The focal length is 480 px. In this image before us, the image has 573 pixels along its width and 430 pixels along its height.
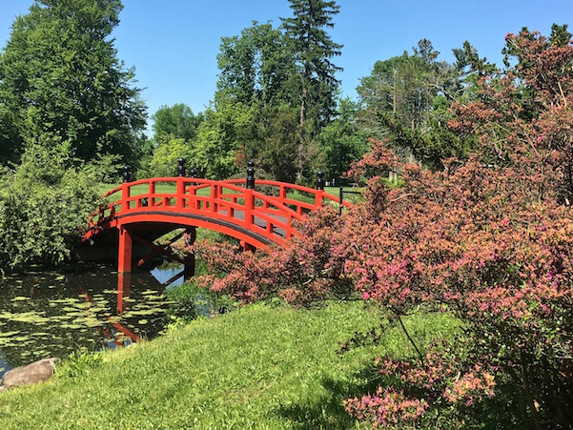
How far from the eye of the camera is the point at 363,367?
16.7ft

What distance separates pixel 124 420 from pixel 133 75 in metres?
37.1

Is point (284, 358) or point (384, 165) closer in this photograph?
point (384, 165)

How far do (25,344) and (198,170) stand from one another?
77.0ft

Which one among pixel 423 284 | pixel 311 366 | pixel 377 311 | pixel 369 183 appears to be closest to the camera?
pixel 423 284

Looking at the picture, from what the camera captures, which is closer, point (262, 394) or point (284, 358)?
point (262, 394)

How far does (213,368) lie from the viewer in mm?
6206

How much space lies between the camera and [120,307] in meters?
12.3

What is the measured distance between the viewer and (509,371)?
276 centimetres

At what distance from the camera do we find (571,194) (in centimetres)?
336

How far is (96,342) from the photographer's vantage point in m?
9.65

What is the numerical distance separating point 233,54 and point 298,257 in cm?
4402

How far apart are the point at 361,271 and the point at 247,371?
361cm

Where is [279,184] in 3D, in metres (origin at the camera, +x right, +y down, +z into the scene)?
(-0.17, -0.83, 12.77)

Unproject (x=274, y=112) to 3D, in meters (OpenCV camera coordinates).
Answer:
(-0.74, -6.17, 28.54)

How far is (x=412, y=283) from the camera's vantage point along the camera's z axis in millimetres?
2557

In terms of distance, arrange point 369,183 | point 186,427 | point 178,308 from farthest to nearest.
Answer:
point 178,308
point 186,427
point 369,183

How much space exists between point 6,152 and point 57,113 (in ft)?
20.4

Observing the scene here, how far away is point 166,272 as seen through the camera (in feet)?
57.4

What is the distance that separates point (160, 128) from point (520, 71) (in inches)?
2813

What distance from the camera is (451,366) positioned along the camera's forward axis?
2843 mm

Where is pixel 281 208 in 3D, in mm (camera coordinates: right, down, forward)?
(-94, -142, 9818)

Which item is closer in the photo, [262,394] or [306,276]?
[306,276]
